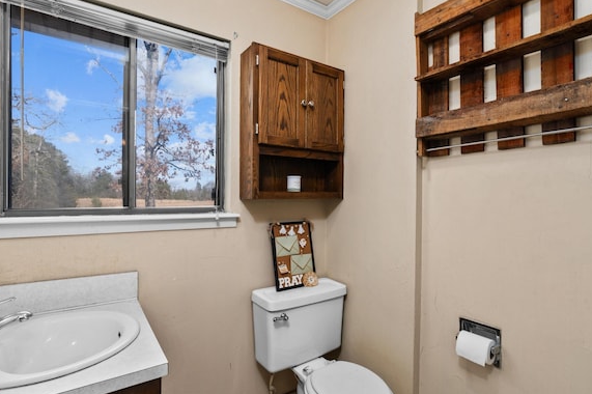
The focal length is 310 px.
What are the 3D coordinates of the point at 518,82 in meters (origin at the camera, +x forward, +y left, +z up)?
(1.25, -0.87, 0.44)

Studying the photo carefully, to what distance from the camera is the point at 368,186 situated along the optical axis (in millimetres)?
1778

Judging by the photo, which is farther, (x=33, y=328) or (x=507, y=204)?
(x=507, y=204)

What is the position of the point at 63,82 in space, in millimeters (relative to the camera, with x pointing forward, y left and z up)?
(1330, 1031, 507)

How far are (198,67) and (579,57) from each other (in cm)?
163

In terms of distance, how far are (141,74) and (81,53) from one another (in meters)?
0.25

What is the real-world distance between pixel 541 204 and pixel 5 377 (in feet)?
5.78

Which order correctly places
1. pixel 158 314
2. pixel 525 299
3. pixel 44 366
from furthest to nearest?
1. pixel 158 314
2. pixel 525 299
3. pixel 44 366

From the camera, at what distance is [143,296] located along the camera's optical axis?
4.65 feet

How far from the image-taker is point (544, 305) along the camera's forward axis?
117 centimetres

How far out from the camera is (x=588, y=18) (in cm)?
102

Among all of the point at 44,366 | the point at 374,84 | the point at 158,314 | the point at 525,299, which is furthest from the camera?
the point at 374,84

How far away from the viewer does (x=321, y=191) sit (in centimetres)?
203

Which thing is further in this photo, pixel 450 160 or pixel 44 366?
pixel 450 160

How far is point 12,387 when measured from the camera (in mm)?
723

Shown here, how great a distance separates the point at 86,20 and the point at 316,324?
1874mm

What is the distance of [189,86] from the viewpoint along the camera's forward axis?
1645 millimetres

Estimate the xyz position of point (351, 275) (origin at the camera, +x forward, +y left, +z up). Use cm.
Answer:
(187, -33, -47)

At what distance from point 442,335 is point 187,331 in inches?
48.9

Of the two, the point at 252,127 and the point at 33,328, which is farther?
the point at 252,127

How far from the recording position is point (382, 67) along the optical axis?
1701mm

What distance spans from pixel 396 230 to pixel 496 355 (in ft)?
2.12

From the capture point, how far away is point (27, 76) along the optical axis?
1247 mm
